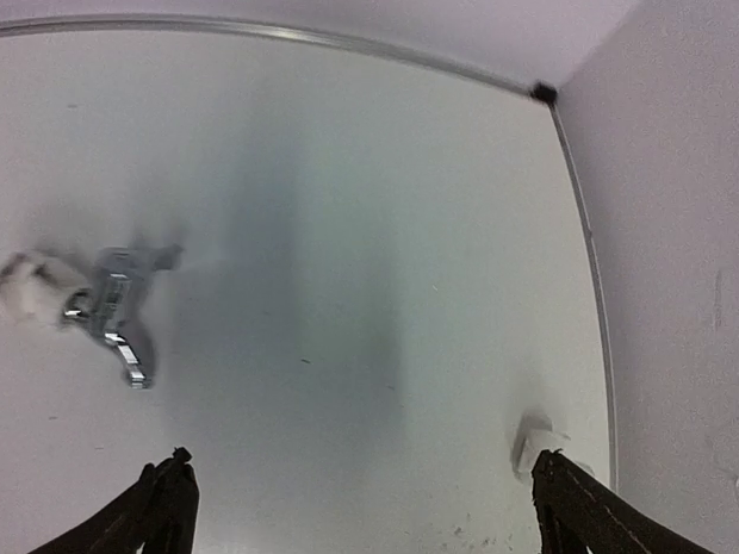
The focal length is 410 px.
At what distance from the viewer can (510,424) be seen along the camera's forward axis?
275 millimetres

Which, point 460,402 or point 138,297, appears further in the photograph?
point 460,402

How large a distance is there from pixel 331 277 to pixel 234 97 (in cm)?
16.9

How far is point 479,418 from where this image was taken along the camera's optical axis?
269mm

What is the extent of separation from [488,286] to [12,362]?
342mm

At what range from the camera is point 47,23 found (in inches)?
10.81

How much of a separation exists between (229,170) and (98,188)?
0.10 meters

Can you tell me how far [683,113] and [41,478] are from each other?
557 mm

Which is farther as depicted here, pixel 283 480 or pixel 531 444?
pixel 531 444

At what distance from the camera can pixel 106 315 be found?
7.36 inches

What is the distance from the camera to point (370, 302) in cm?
27.4

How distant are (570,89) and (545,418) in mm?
373

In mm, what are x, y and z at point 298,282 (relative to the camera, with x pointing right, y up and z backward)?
(-46, -4, -264)

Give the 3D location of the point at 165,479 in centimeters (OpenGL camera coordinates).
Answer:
(-5.0, -4.9, -8.3)

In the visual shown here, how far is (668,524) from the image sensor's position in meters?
0.24

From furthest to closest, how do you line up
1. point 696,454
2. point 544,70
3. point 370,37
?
point 544,70
point 370,37
point 696,454

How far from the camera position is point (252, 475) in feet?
0.71

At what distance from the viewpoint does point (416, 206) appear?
1.020 ft

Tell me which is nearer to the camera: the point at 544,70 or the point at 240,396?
the point at 240,396

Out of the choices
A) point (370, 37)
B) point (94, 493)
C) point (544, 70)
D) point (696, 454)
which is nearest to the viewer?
point (94, 493)

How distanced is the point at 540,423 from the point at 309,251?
214 millimetres

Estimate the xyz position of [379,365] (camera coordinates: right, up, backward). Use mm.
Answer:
(7, -57, -262)

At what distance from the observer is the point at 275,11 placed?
0.34 m
